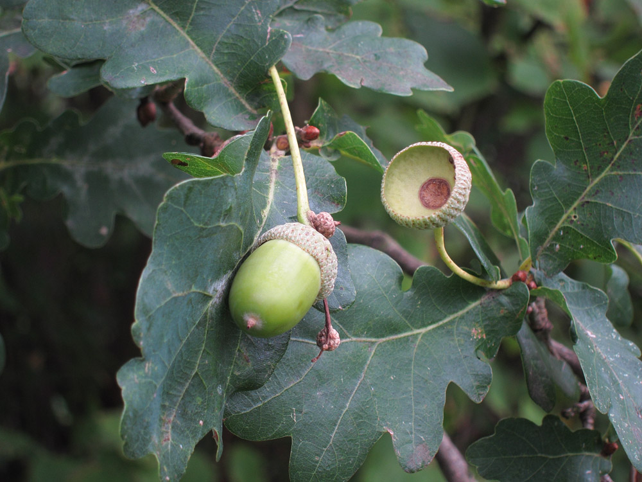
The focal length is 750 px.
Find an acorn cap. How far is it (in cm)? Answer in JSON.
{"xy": [426, 185], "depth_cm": 14.7}
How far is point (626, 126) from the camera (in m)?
0.160
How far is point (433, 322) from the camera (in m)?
0.159
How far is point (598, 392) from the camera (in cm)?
15.0
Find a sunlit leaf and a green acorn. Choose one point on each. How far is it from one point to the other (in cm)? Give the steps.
Sunlit leaf: at (356, 55), depth ≈ 17.2 cm
Green acorn: at (282, 280), depth ≈ 12.1 cm
Offset in the image plane ≈ 5.1 cm
Depth offset = 17.2 − 12.1 = 5.1 cm
Distance = √(offset in the image plane² + depth offset²) = √(5.1² + 5.1²) = 7.2 cm
